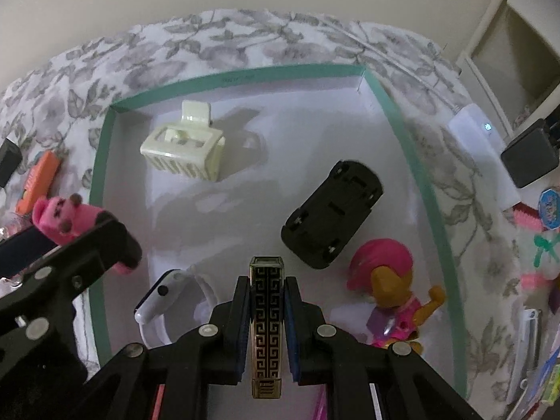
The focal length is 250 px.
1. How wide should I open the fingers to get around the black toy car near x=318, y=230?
3.4 cm
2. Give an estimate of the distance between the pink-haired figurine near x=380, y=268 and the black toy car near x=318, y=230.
4.1 cm
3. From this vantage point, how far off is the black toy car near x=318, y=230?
13.7 cm
